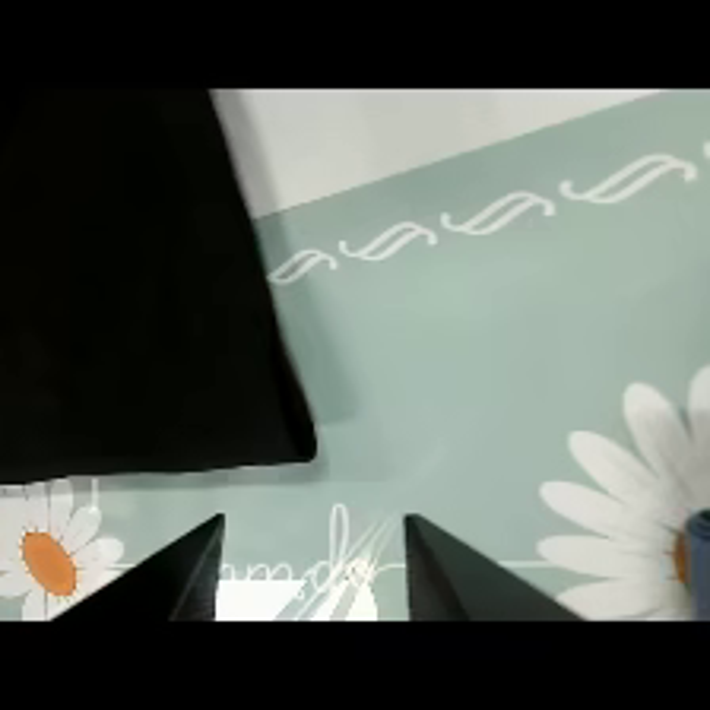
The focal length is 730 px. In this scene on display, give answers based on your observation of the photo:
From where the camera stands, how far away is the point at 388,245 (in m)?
0.240

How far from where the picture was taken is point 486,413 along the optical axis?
24.4 centimetres

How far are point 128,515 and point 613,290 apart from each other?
0.242m

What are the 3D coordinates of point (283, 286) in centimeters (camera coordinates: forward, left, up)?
(26.5, 0.9, 3.9)

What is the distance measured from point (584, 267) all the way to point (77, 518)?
274 mm

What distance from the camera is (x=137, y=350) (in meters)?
0.308

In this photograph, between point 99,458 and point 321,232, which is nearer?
point 321,232

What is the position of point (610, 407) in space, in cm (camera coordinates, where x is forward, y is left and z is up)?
(22.4, -9.3, -0.4)

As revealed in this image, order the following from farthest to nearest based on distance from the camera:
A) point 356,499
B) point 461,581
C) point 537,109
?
point 356,499 > point 537,109 > point 461,581

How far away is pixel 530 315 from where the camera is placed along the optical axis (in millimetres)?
226

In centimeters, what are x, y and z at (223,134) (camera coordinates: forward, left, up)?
(25.4, 3.0, 9.1)

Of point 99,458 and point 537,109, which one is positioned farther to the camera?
point 99,458

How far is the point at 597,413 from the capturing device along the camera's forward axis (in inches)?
8.90

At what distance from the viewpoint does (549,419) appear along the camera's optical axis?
0.234m

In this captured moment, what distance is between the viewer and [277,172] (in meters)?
0.250

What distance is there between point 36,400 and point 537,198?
25.0cm

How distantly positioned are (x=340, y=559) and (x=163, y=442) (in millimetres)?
93

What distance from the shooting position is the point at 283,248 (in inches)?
10.23

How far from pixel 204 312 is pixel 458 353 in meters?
0.102

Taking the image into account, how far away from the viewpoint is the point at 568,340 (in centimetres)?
22.3

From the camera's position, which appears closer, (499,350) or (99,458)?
(499,350)

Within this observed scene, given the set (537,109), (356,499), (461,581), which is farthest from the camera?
(356,499)

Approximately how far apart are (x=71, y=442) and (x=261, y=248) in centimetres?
15.1
